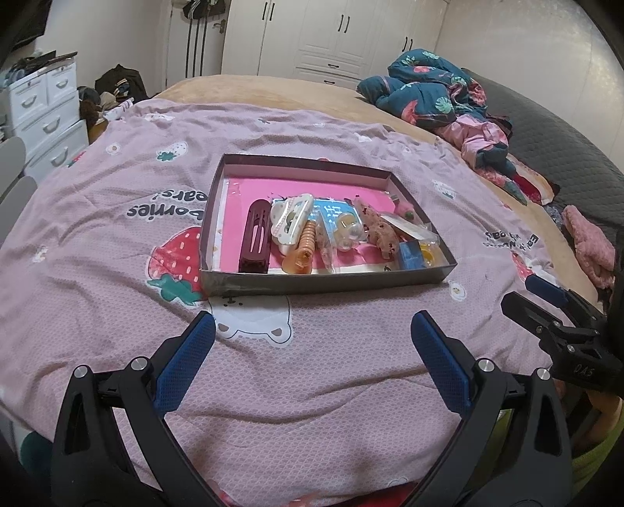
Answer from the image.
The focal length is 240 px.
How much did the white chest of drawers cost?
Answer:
I can't tell its price from a photo.
Work out how far pixel (299, 95) is from the camera's viewpoint. (Unit: millimeters) No need to be exact.
Answer:
953
Measure the straight-line distance from pixel (493, 247) to the point seen at (379, 230). (Unit: millimeters) No need to be exact.
Answer:
307
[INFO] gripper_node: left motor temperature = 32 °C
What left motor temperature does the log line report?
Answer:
The log reports a left motor temperature of 32 °C.
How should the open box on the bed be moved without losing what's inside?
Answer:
Keep it level and support it from both sides so the loose items don't spill out.
Which of the blue box seen at (412, 256) and the shallow dark box seen at (323, 281) is at the greater distance from the camera?
Answer:
blue box
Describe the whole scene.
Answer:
A bed with a pale pinkish-purple, strawberry-print cover fills most of the view, with a shallow open box of small accessories resting on it. Black gripper jaws with blue pads are in the foreground. White cupboards, a white chest of drawers and a bundled floral blanket are in the background.
